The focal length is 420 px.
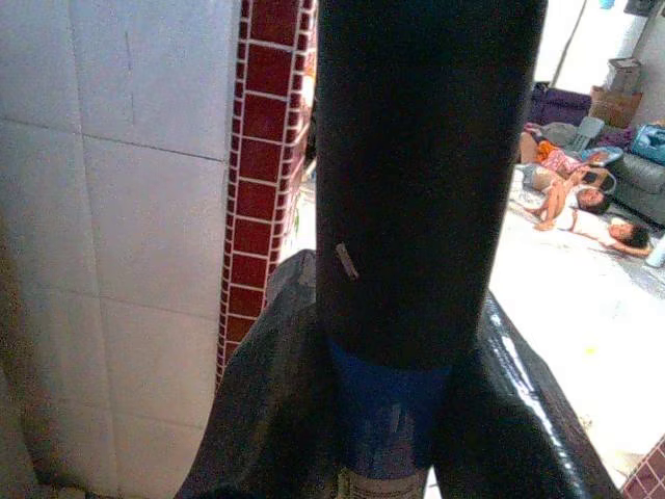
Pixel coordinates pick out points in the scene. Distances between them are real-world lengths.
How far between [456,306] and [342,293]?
0.050 feet

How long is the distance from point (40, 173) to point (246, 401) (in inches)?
21.83

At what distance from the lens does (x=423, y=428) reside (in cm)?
6.5

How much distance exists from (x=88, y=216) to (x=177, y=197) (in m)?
0.122

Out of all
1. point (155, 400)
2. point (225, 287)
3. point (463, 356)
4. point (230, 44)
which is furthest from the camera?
point (155, 400)

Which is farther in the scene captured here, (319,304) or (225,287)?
(225,287)

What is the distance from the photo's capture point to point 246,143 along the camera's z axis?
0.447 metres

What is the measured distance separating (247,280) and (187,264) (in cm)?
7.9

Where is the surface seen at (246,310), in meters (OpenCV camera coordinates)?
(-0.109, 0.088, 0.547)

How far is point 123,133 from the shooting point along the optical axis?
458 mm

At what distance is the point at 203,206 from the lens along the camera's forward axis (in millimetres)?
488

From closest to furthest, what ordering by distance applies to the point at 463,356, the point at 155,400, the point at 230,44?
1. the point at 463,356
2. the point at 230,44
3. the point at 155,400

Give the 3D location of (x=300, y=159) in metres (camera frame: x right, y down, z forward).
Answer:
(-0.035, -0.096, 0.491)

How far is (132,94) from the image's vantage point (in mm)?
436

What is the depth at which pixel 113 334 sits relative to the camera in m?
0.601

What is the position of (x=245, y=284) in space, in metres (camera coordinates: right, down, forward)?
(-0.107, 0.053, 0.530)

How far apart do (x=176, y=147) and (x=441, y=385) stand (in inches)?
17.91

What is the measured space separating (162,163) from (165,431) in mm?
467

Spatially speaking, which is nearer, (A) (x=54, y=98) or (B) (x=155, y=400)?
(A) (x=54, y=98)

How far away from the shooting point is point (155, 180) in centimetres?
48.0

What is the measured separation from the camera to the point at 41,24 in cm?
41.3

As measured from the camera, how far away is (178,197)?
487 millimetres

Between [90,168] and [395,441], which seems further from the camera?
[90,168]
